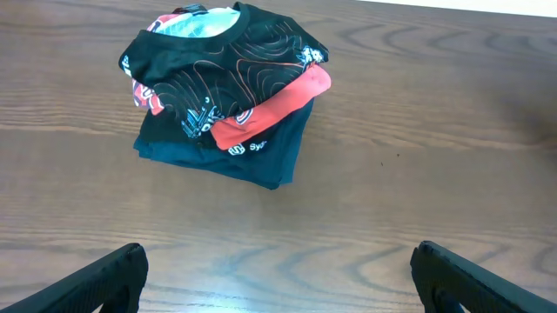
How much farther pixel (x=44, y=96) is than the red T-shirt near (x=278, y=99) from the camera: 8.1 cm.
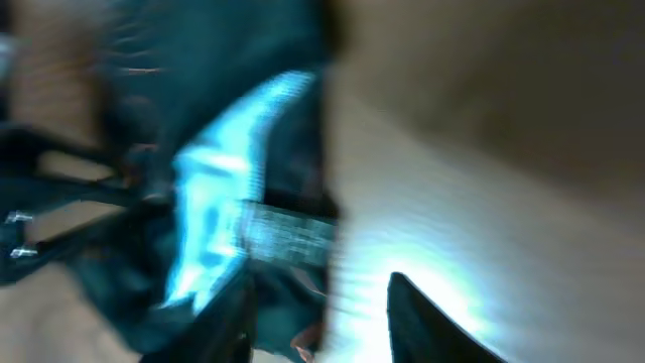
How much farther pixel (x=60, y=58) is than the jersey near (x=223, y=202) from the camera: 8.9 cm.
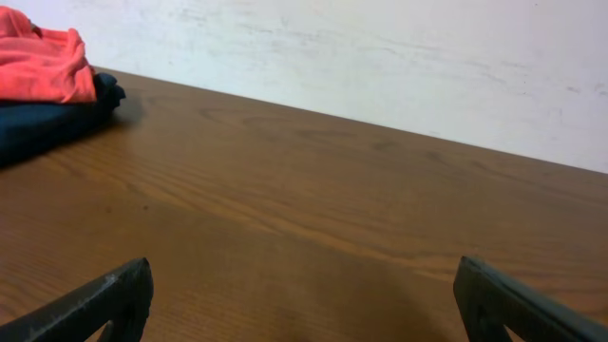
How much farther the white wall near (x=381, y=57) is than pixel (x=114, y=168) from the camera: 13.0 cm.
